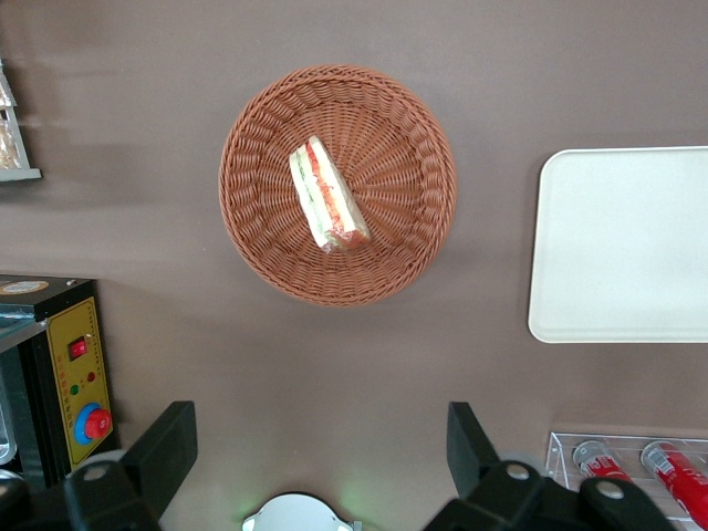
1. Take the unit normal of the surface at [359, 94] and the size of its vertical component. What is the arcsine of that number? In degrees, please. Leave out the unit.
27
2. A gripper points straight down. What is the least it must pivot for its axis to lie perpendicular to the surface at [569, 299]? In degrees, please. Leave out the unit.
0
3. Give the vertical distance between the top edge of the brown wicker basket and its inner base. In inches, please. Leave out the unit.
1.8
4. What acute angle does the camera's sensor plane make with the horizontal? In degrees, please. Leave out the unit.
15
